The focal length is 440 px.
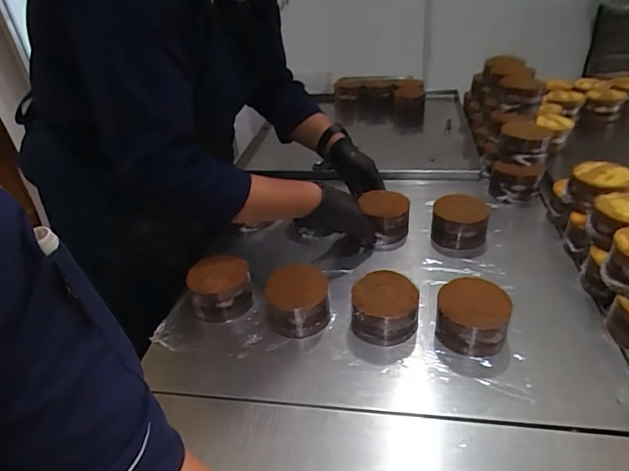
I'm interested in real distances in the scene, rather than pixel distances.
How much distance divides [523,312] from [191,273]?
0.516 m

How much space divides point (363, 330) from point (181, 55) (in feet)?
1.464

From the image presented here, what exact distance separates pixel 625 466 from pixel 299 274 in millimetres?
448

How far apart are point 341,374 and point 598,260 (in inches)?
16.52

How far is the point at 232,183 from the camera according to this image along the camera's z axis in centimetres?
66.8

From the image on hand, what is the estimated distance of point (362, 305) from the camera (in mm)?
621

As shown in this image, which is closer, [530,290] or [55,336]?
[55,336]

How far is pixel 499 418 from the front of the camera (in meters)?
0.531

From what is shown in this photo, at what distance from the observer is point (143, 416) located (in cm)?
32.6

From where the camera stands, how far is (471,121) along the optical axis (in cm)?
117.7

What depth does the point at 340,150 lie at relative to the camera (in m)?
0.893

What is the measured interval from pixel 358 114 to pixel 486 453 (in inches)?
44.51

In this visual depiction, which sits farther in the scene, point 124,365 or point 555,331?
point 555,331

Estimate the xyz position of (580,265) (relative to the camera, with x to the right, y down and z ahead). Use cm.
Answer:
(42.7, 4.8, 70.7)

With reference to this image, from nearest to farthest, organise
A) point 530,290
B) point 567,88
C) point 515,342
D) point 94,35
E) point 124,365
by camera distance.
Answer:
point 124,365 < point 94,35 < point 515,342 < point 530,290 < point 567,88

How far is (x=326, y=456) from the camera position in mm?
513

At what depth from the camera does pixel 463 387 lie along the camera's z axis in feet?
1.861

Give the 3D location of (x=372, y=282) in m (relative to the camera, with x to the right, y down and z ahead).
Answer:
(0.086, 0.070, 0.656)

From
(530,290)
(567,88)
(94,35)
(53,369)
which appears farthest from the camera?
(567,88)

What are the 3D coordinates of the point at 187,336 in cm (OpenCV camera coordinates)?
(-19.7, 15.6, 68.1)

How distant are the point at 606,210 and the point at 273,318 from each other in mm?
527

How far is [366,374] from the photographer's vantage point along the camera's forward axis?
0.596 m

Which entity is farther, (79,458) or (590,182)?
(590,182)
